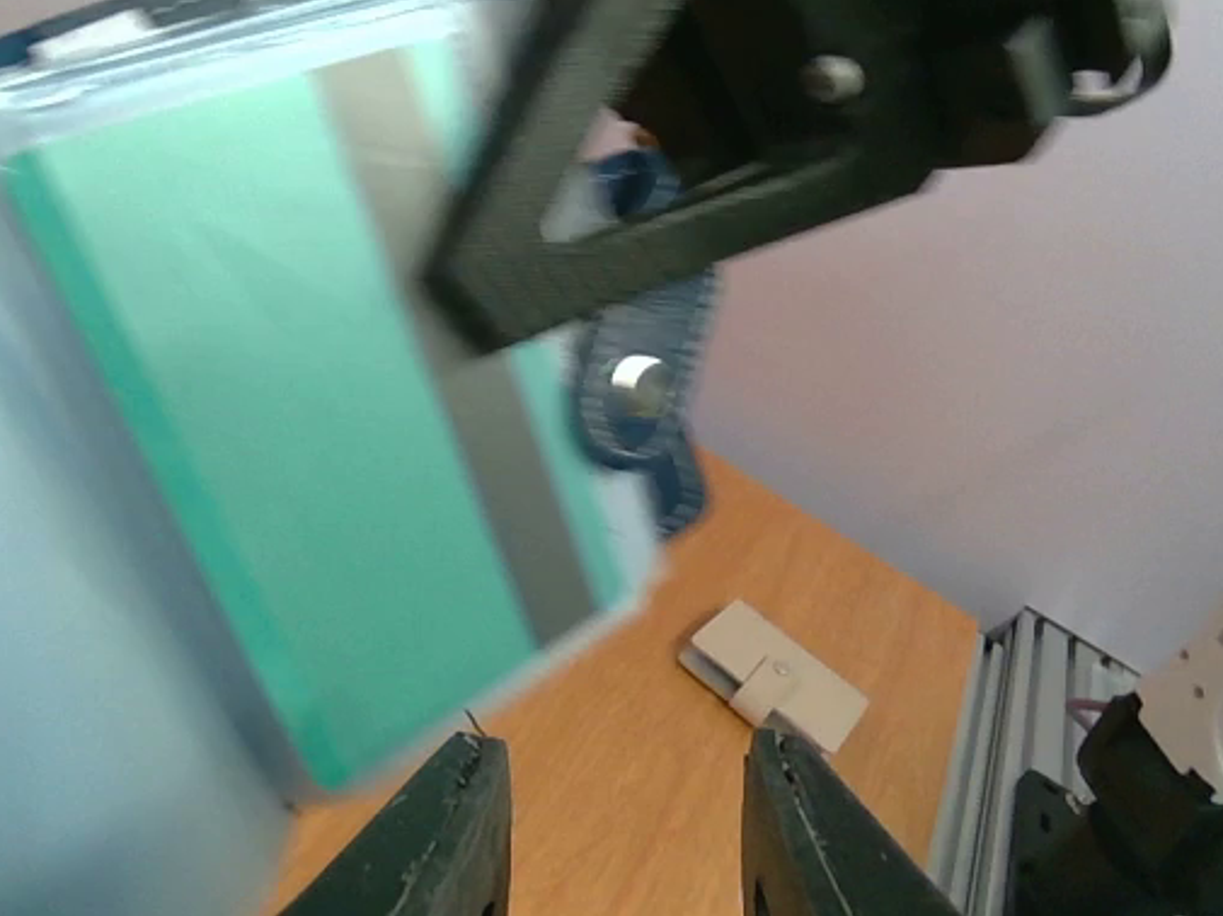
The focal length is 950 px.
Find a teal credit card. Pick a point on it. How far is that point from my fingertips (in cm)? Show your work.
Where the fingertips would meet: pixel (626, 784), depth: about 9.5 cm
Teal credit card: pixel (388, 502), depth: about 12.2 cm
Forward = object depth - fingertip depth = 12.2 - 9.5 = 2.7 cm
Right of the fingertips: about -3.0 cm
Down from the fingertips: about -2.7 cm
Total distance = sqrt(forward^2 + right^2 + down^2) = sqrt(2.7^2 + (-3.0)^2 + (-2.7)^2) = 4.9 cm
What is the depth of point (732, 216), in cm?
13.6
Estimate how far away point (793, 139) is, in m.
0.145
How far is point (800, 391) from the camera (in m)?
0.796
